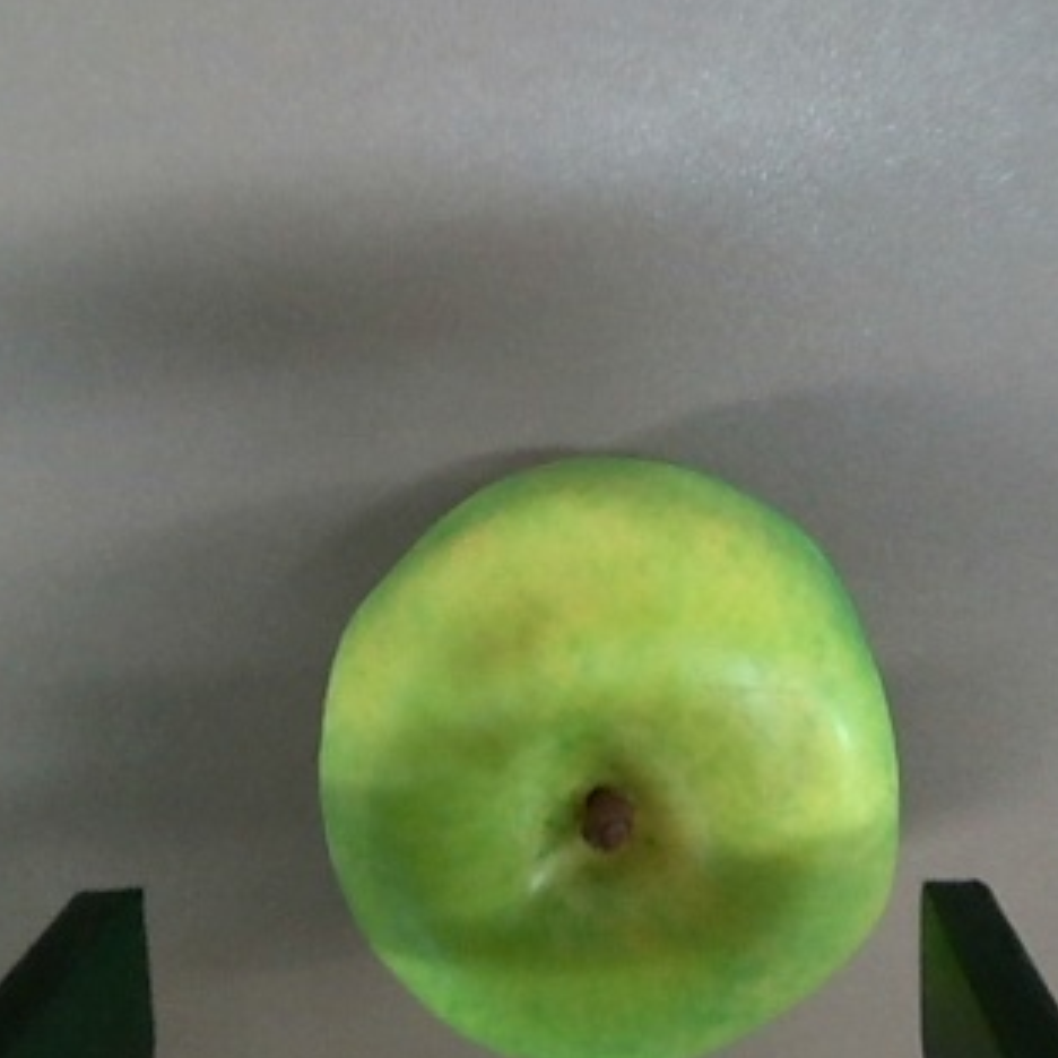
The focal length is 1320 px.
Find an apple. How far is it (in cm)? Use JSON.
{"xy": [608, 768], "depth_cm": 16.4}
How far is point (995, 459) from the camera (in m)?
0.220
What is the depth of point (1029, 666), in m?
0.226
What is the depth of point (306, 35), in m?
0.206
